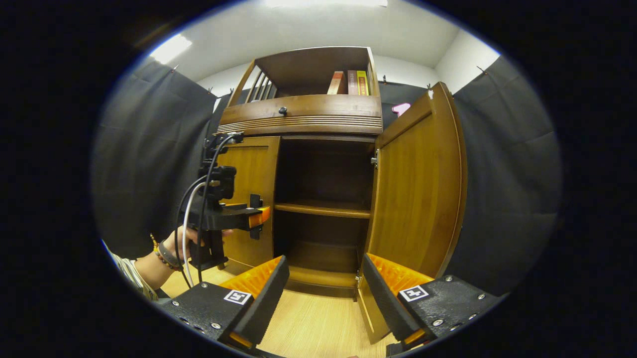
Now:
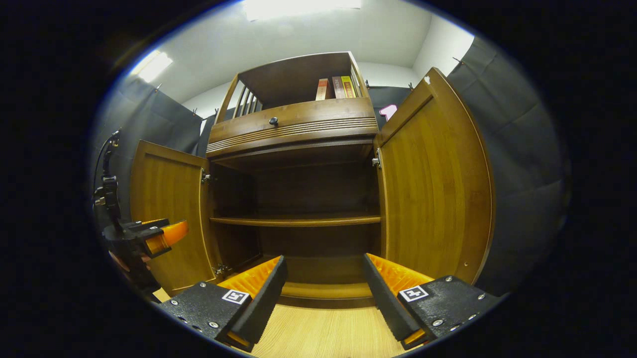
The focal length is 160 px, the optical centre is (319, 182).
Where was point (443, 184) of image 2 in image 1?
[422, 197]
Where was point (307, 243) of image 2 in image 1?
[301, 228]
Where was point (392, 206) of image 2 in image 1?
[380, 205]
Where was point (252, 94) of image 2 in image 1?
[267, 79]
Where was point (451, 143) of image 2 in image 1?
[436, 162]
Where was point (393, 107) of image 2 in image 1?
[406, 106]
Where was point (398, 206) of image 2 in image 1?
[385, 206]
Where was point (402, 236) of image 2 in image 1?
[383, 235]
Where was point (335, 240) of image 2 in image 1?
[328, 228]
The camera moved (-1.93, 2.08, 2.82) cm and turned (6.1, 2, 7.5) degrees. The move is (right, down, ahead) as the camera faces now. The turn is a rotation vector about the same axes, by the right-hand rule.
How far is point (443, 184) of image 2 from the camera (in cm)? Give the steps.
Match in image 1: (422, 197)
Lens distortion: too large to triangulate
Estimated depth ≈ 15.2 cm
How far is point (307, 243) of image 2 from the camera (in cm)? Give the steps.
Match in image 1: (301, 228)
Lens distortion: too large to triangulate
Estimated depth ≈ 75.1 cm
